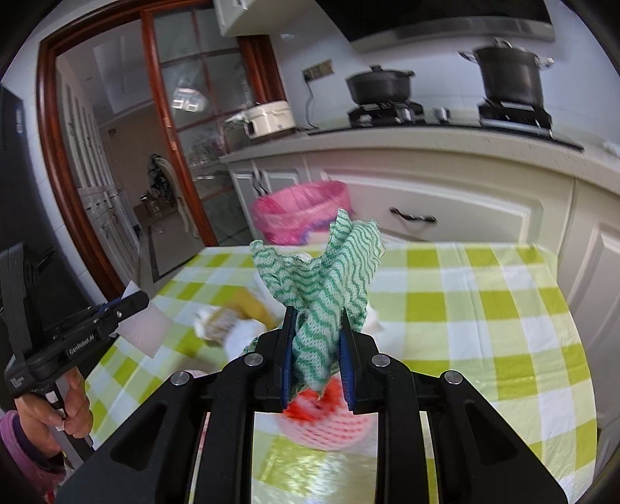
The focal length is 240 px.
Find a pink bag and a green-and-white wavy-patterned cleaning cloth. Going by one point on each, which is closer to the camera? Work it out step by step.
Pink bag: pixel (287, 214), depth: about 50.4 cm
Green-and-white wavy-patterned cleaning cloth: pixel (332, 282), depth: about 11.7 cm
Compare the depths: 11.7 < 50.4
Closer to the camera: green-and-white wavy-patterned cleaning cloth
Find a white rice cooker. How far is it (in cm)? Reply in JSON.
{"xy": [267, 118], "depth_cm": 116.9}
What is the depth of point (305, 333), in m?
0.10
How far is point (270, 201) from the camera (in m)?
0.66
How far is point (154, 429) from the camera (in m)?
0.04
